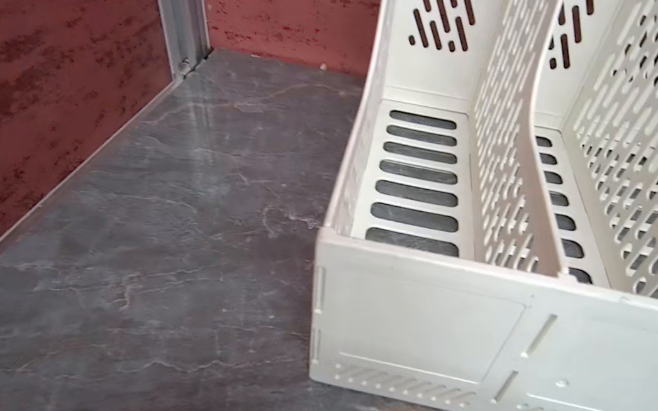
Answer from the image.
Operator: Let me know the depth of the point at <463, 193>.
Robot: ~29.0 cm
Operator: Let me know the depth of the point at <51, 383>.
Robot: ~19.0 cm
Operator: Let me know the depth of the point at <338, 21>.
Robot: ~42.8 cm
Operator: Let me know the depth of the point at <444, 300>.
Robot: ~14.3 cm
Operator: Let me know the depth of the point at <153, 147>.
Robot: ~31.5 cm
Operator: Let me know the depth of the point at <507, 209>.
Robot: ~20.5 cm
